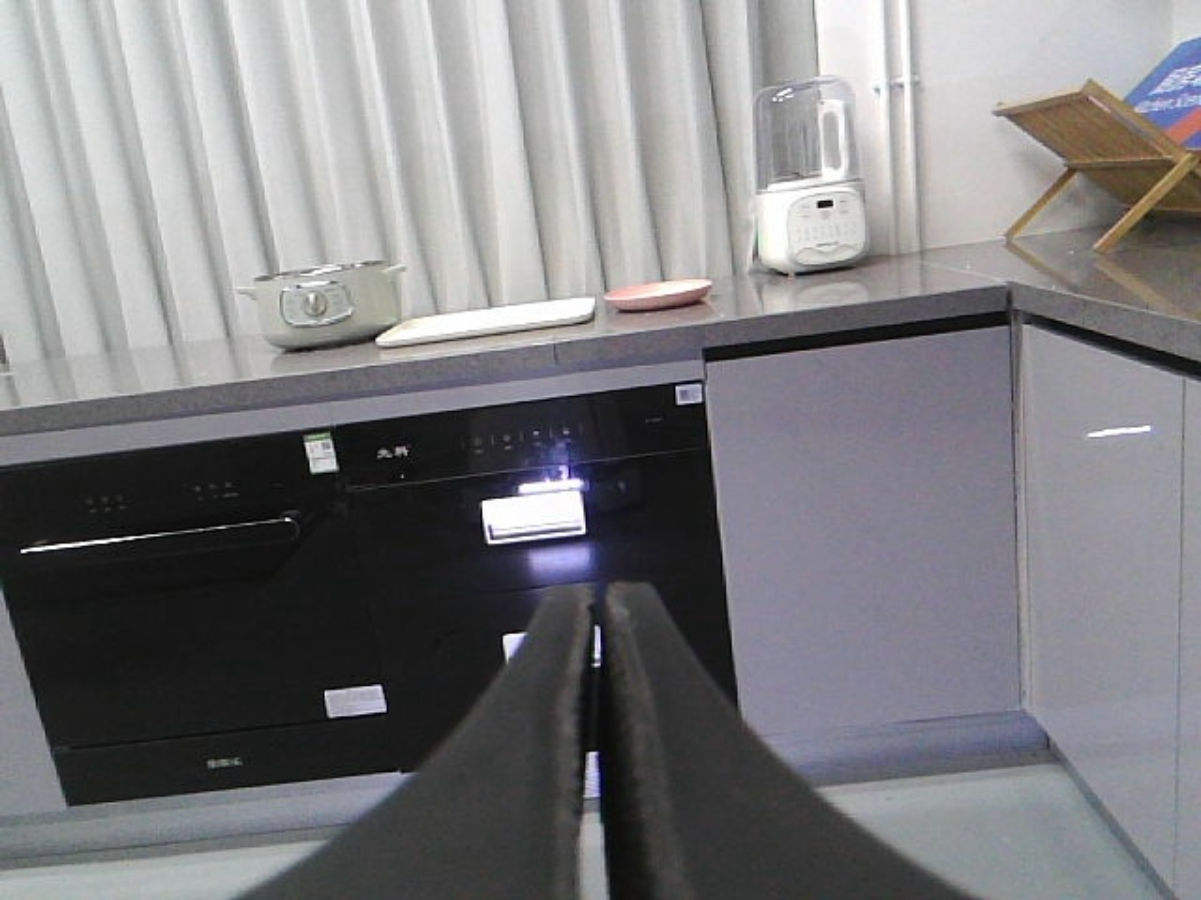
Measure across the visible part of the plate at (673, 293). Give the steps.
Real span ≈ 17.1 cm
Edges: (611, 301), (708, 289)
Span in the image = √((708 - 611)² + (301 - 289)²) = 98 px
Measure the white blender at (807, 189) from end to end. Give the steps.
Real span ≈ 36.1 cm
Edges: (795, 84), (816, 268)
Span in the image = √((816 - 795)² + (268 - 84)²) = 185 px
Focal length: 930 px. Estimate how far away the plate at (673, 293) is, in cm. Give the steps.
Distance from the camera = focal length × real span / span in the image = 930 × 17.1 / 98 = 162.3 cm
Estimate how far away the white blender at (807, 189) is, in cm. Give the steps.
Distance from the camera = focal length × real span / span in the image = 930 × 36.1 / 185 = 181.5 cm
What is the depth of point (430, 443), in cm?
148.2
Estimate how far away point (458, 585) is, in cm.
154.5
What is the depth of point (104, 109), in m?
1.997
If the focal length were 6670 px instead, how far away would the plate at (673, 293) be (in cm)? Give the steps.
Distance from the camera = focal length × real span / span in the image = 6670 × 17.1 / 98 = 1163.8 cm
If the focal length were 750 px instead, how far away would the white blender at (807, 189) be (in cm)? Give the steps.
Distance from the camera = focal length × real span / span in the image = 750 × 36.1 / 185 = 146.4 cm
